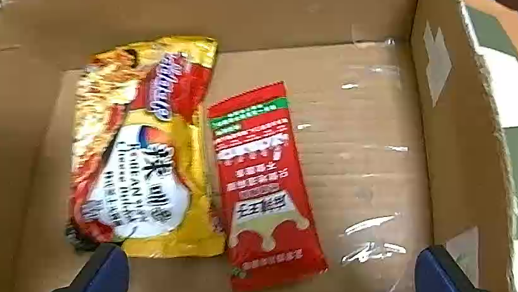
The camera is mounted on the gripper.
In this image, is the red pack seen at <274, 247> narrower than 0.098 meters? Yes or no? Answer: yes
